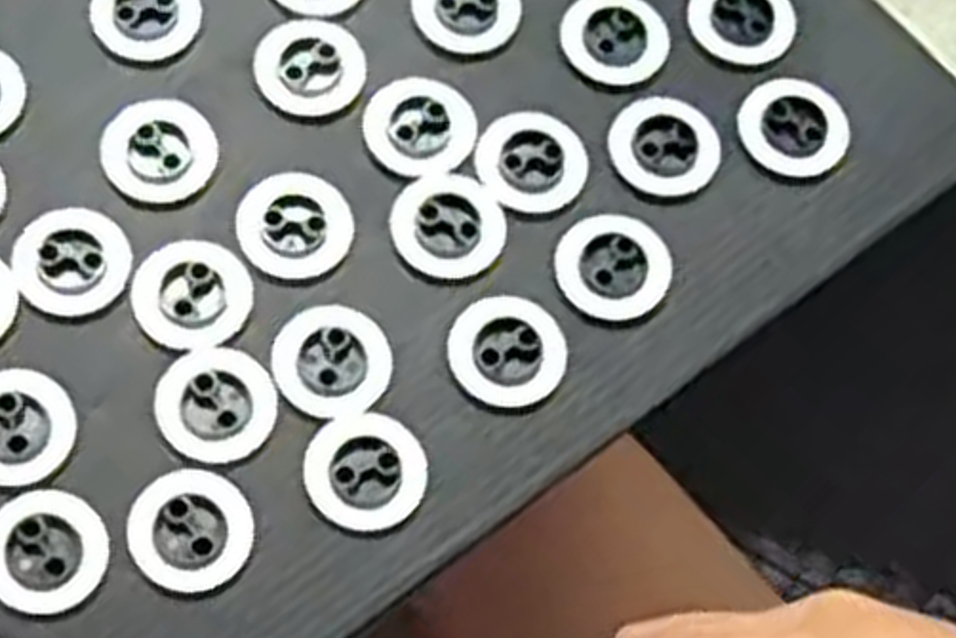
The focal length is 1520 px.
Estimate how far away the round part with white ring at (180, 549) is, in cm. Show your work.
Opposite edges: (125, 529), (256, 529)
Real size ~ 3.0 cm
Apparent size = 256 - 125 = 131 px
Depth = focal length * real size / apparent size = 1520 * 3.0 / 131 = 34.8 cm
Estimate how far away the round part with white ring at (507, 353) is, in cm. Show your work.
Opposite edges: (446, 353), (569, 353)
Real size ~ 3.0 cm
Apparent size = 569 - 446 = 123 px
Depth = focal length * real size / apparent size = 1520 * 3.0 / 123 = 37.1 cm
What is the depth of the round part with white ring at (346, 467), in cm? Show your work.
Opposite edges: (302, 473), (429, 473)
Real size ~ 3.0 cm
Apparent size = 429 - 302 = 127 px
Depth = focal length * real size / apparent size = 1520 * 3.0 / 127 = 35.9 cm
